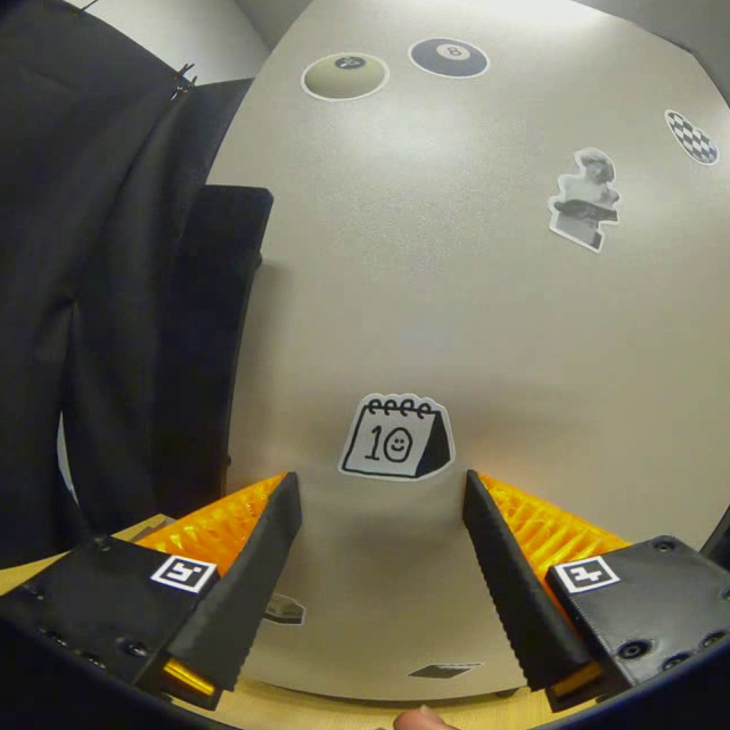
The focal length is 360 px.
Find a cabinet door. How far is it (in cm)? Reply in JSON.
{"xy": [494, 298], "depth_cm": 14.9}
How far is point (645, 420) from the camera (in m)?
0.14
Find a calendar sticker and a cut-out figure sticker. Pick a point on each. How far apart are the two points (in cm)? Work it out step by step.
Calendar sticker: at (395, 437), depth ≈ 14.5 cm
Cut-out figure sticker: at (585, 199), depth ≈ 15.2 cm
Gap in the image plane ≈ 15.9 cm
Depth gap = 15.2 - 14.5 = 0.7 cm
Distance = √(gap in the image plane² + depth gap²) = √(15.9² + 0.7²) = 15.9 cm
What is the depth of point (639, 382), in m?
0.14
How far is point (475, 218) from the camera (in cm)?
15.3
